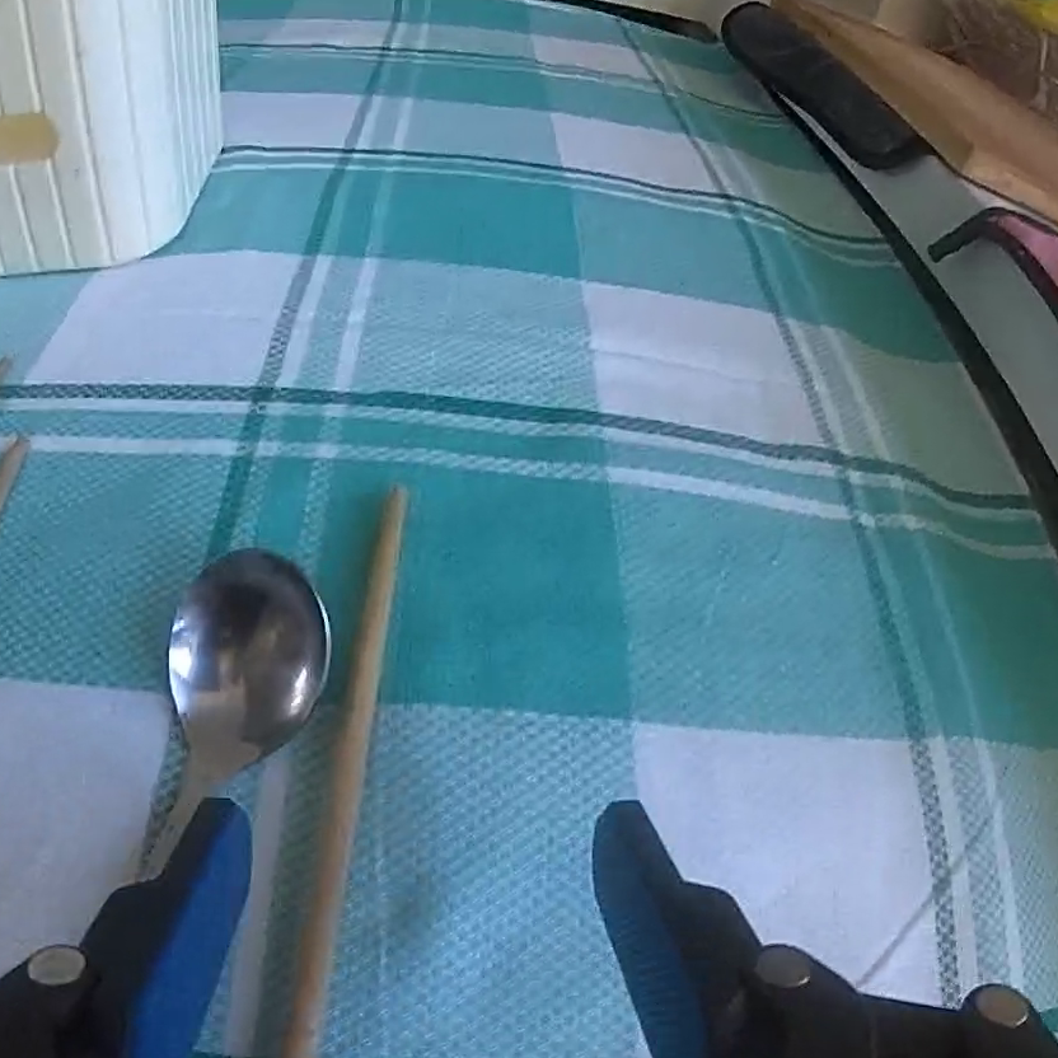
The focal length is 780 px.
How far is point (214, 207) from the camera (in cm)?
27.7
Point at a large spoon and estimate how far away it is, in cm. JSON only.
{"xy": [251, 647], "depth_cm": 15.1}
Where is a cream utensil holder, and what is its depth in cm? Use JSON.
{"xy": [13, 97], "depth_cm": 18.6}
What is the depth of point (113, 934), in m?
0.078
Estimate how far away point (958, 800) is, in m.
0.160
